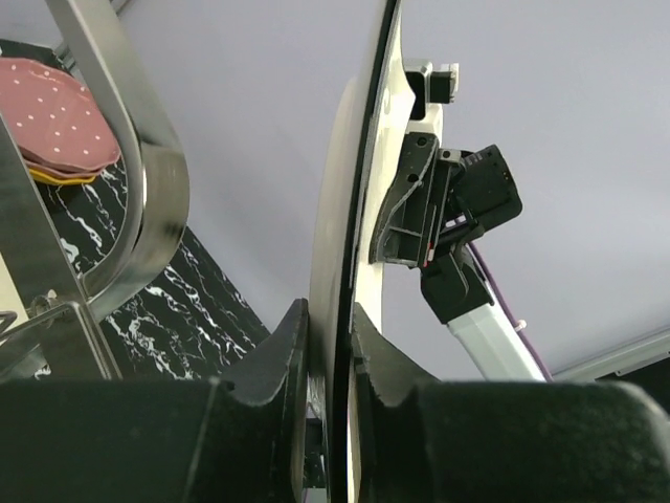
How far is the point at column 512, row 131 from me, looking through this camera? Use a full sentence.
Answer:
In camera coordinates, the point at column 512, row 131 has a depth of 67.1 cm.
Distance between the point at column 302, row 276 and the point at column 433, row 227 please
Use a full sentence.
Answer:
The real-world distance between the point at column 302, row 276 and the point at column 433, row 227 is approximately 53.3 cm.
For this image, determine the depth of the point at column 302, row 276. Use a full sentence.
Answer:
The estimated depth of the point at column 302, row 276 from the camera is 83.1 cm.
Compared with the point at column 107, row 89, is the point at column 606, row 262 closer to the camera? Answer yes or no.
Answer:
No.
